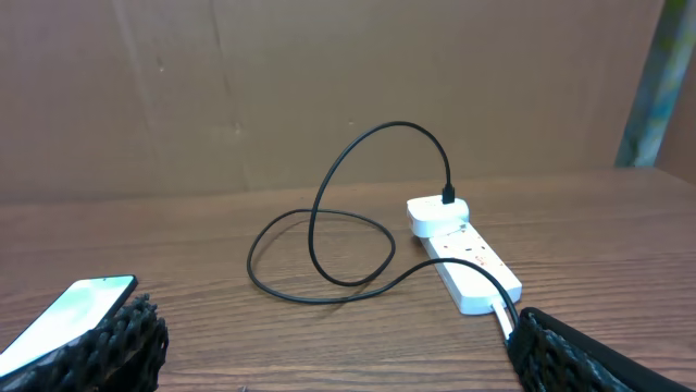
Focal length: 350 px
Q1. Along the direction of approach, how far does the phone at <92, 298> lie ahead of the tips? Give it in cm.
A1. 22.6 cm along the approach axis.

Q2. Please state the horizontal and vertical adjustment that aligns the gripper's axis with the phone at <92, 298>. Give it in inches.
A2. Go 10.9 in to the left and 7.5 in down.

